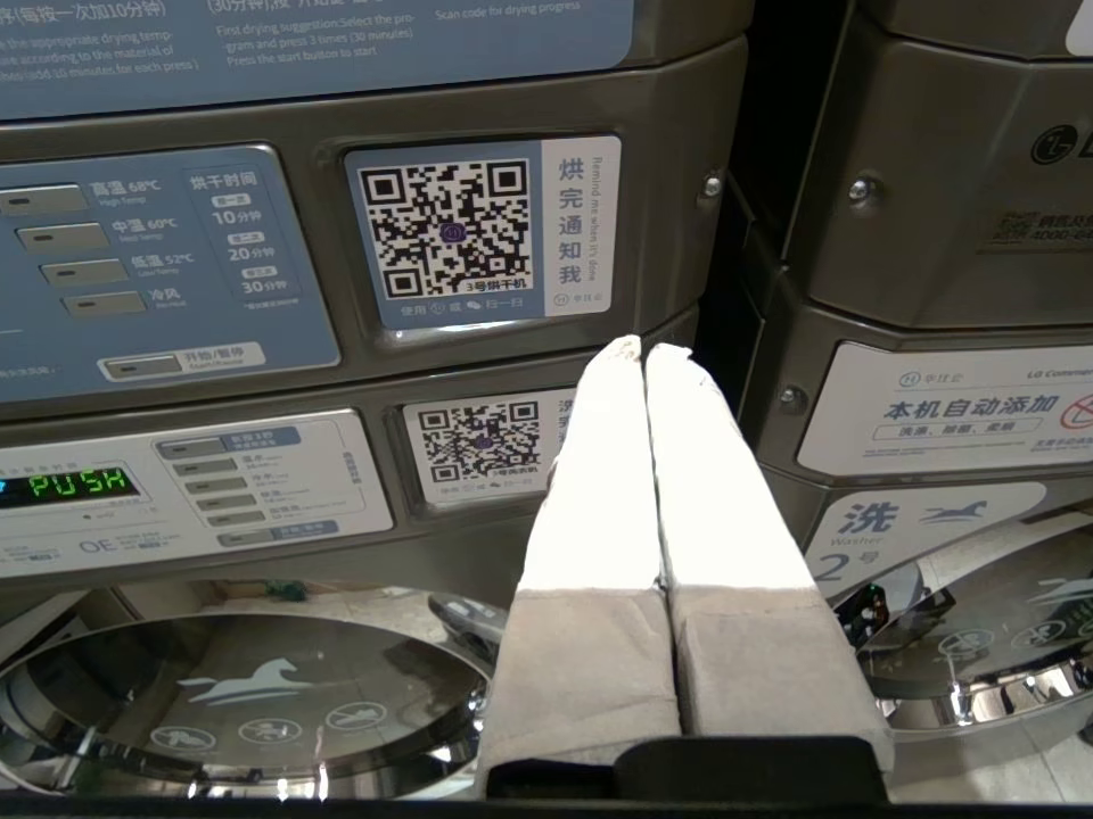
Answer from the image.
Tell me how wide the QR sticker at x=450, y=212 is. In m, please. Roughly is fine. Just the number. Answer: 0.06
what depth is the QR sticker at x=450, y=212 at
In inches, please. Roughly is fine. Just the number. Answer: 11
